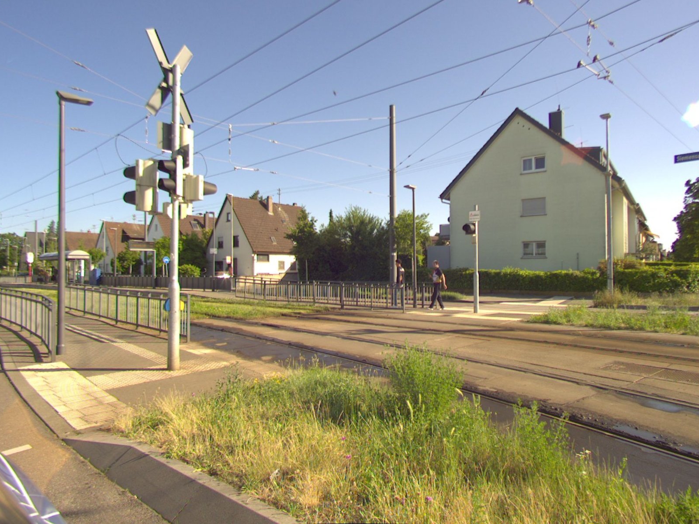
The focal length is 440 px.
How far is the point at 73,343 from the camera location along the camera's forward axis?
924 cm

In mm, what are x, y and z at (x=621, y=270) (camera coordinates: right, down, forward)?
(13243, 396, 20849)

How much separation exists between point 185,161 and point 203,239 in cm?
5425

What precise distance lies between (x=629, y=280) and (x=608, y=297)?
150 inches

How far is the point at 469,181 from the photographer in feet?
102

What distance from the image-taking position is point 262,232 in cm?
5072

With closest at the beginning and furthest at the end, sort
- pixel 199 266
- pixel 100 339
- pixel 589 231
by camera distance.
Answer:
1. pixel 100 339
2. pixel 589 231
3. pixel 199 266

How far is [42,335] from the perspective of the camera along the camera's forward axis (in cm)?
857

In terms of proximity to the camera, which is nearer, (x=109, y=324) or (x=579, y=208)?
(x=109, y=324)

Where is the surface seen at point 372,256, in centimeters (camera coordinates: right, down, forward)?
(164, -34, 3068)

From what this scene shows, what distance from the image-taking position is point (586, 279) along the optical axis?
2137 centimetres

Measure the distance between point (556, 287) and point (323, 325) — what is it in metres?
15.7

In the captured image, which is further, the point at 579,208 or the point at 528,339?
the point at 579,208

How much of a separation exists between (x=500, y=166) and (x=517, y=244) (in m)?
5.37

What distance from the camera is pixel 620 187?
2543 cm

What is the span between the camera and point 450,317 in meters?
13.2

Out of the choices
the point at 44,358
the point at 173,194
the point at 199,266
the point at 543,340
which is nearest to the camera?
the point at 173,194

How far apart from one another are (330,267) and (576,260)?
57.8 feet

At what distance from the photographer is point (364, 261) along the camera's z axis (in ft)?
101

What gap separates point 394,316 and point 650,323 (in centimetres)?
681

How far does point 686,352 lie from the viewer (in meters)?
7.10

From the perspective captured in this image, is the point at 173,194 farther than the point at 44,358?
No

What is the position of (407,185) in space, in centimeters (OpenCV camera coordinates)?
(220, -279, 1632)
